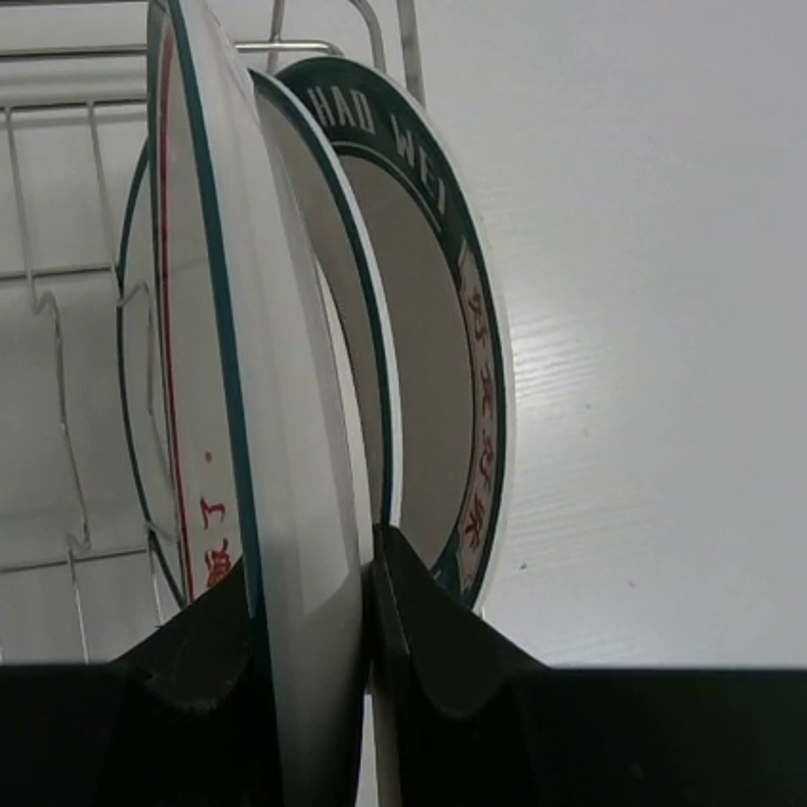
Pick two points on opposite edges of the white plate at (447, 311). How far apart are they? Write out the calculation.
Physical size ≈ 12.2 cm
Opposite edges: (356, 64), (490, 559)
Apparent size = √((490 − 356)² + (559 − 64)²) = 513 px
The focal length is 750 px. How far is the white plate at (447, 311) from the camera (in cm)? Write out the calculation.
Distance = focal length × physical size ÷ apparent size = 750 × 12.2 ÷ 513 = 17.8 cm
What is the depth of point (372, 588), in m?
0.109
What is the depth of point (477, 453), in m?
0.165
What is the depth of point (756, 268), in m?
0.353
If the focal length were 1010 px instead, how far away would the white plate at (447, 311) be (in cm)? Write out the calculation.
Distance = focal length × physical size ÷ apparent size = 1010 × 12.2 ÷ 513 = 24.0 cm
